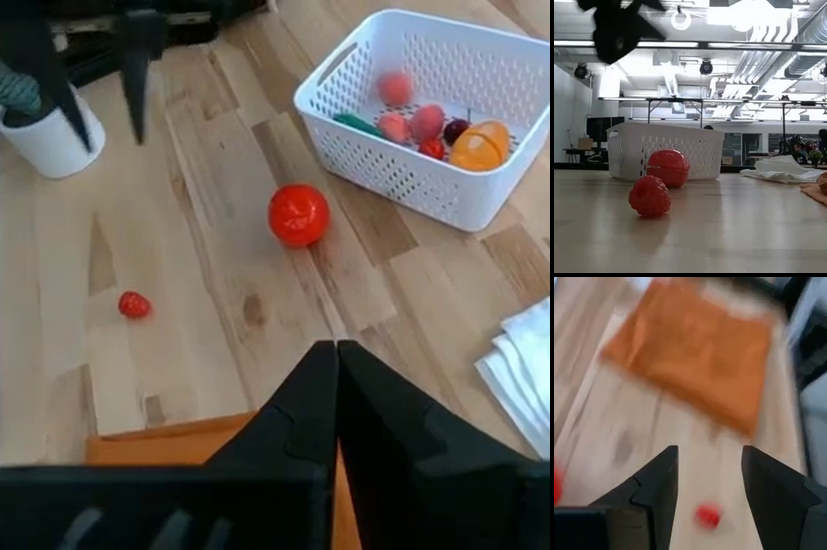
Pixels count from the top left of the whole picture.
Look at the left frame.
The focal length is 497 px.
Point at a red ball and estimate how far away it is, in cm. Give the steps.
Location: (298, 214)
Edge pixels: (298, 184), (298, 248)
Apparent size = 248 - 184 = 64 px
Actual size ≈ 5.6 cm
Depth = focal length · actual size / apparent size = 497 · 5.6 / 64 = 43.5 cm
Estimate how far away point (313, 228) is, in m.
0.43
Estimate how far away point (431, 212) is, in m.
0.43
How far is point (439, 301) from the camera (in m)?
0.40
